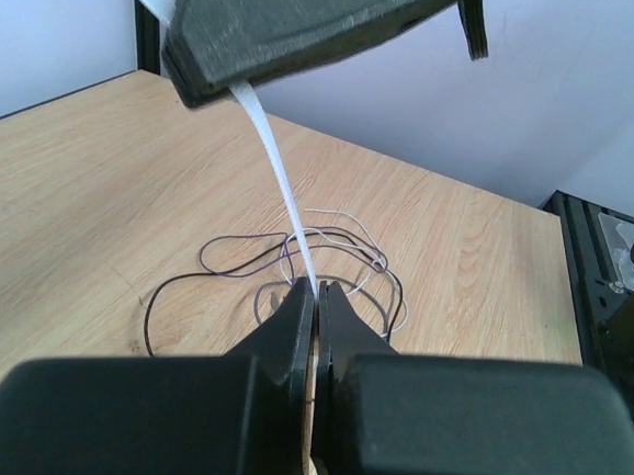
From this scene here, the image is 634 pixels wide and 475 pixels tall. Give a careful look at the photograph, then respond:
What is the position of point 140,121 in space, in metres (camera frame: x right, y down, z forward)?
(-0.239, -0.158, 0.580)

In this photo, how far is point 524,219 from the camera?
0.584m

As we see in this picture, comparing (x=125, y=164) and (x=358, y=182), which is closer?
(x=125, y=164)

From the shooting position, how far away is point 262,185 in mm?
520

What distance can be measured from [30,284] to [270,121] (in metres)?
0.418

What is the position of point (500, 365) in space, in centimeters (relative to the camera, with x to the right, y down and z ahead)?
(1.4, 1.0, 3.3)

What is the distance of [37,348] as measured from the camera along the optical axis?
0.303m

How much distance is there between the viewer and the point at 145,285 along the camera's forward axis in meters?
0.368

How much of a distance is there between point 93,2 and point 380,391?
77.6cm

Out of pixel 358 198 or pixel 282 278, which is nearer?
pixel 282 278

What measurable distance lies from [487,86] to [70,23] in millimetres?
598

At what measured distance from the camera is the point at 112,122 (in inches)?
22.13

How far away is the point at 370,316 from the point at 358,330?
305 millimetres

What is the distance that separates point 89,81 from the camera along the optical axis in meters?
0.673

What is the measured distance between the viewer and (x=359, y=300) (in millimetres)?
406

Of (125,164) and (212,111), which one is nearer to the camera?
(125,164)

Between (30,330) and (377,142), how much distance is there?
552 mm

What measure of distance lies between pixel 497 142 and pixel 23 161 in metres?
0.623

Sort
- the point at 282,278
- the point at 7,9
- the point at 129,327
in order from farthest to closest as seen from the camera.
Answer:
1. the point at 7,9
2. the point at 282,278
3. the point at 129,327

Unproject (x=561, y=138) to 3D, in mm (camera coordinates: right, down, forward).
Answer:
(352, -142, 617)

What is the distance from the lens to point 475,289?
452mm

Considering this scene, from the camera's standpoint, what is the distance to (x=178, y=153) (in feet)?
1.772

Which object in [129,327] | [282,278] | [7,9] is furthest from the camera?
[7,9]
